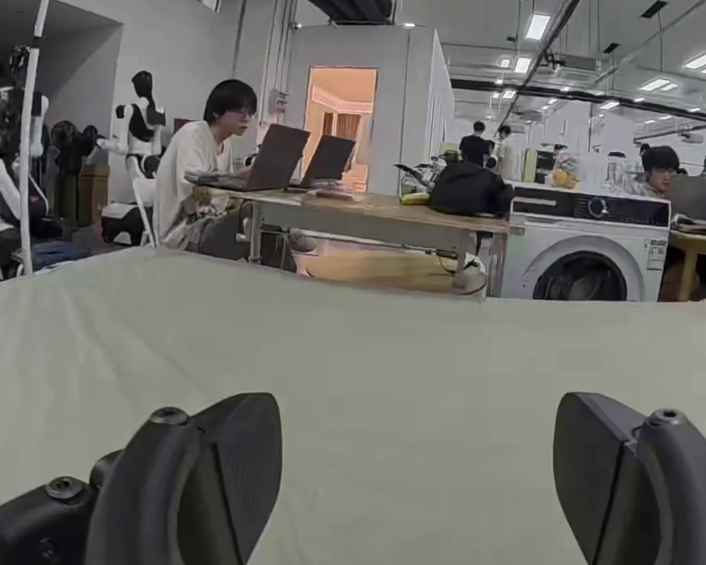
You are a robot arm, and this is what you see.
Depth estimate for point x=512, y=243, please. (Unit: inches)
Roughly 50.1in from the viewpoint.
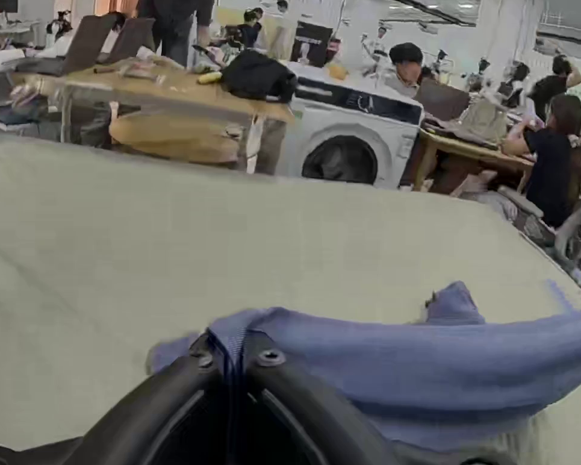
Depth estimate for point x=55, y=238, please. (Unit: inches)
Roughly 18.8in from the viewpoint.
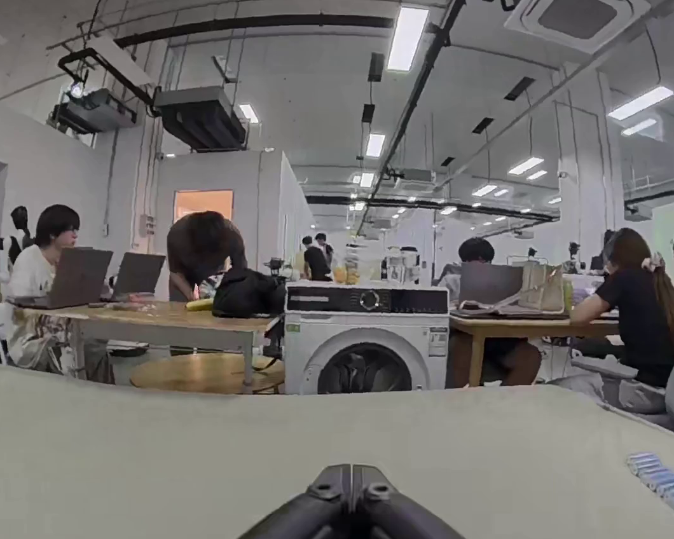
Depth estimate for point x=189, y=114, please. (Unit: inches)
Roughly 189.3in from the viewpoint.
